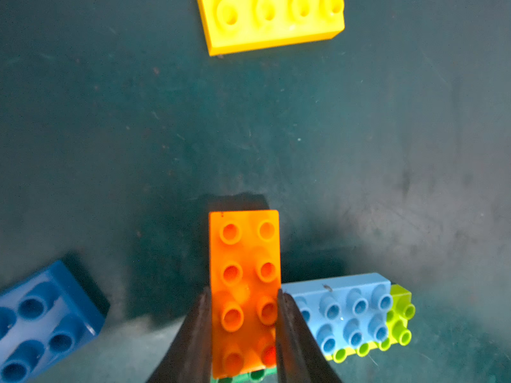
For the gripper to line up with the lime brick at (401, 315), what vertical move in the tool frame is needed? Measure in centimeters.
down 2.4
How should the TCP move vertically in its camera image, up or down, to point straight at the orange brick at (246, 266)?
up
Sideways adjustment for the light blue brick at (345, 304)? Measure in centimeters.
right 4.7
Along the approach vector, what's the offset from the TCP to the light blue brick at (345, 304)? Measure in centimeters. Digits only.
0.5
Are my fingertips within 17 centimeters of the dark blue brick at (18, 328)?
yes
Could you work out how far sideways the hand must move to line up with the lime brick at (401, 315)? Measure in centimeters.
right 8.6
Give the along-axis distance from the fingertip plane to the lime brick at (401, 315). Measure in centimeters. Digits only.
1.3
